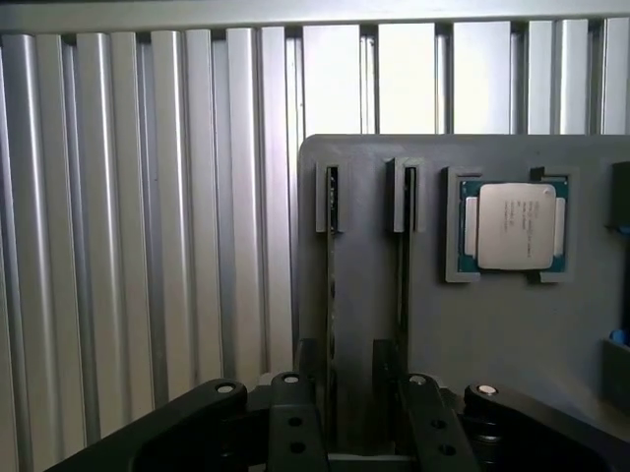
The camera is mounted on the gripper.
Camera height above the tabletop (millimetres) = 210
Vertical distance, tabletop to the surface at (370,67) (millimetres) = 0
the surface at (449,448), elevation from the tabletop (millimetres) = 138
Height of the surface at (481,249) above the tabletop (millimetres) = 22
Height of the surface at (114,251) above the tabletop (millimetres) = 0
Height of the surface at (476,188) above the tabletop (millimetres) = 21
